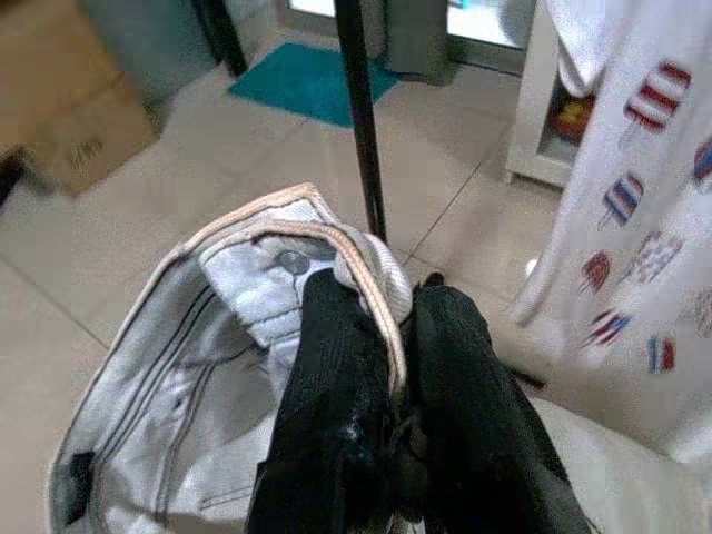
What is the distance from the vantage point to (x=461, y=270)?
0.919m

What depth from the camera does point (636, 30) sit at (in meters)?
0.323

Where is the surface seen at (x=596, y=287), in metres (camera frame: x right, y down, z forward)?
(0.253, 0.025, 0.458)

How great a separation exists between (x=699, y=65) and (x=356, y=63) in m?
0.256

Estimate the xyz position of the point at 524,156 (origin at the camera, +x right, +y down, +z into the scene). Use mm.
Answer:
(382, -237, 981)

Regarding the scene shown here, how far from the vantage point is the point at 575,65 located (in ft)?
1.278

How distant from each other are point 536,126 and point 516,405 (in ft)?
3.187

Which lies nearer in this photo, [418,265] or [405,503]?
[405,503]

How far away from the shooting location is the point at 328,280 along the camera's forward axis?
0.079m

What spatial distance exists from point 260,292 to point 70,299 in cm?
110.3

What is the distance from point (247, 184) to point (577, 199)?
870mm

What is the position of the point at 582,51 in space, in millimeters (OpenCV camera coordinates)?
(198, -181, 378)

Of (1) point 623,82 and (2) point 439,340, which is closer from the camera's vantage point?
(2) point 439,340

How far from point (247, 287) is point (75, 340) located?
102.2cm

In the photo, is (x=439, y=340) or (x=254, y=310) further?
(x=254, y=310)

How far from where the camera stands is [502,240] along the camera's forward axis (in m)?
0.946

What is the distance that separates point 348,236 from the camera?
0.080 metres

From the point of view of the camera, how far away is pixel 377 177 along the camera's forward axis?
0.520 m

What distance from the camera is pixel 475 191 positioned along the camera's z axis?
3.392ft

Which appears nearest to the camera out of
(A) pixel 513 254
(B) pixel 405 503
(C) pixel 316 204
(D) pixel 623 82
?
(B) pixel 405 503

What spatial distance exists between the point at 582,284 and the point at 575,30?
0.830 ft

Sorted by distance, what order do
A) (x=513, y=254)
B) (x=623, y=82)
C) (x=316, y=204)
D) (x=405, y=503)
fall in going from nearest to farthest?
1. (x=405, y=503)
2. (x=316, y=204)
3. (x=623, y=82)
4. (x=513, y=254)

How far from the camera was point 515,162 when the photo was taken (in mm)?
1008
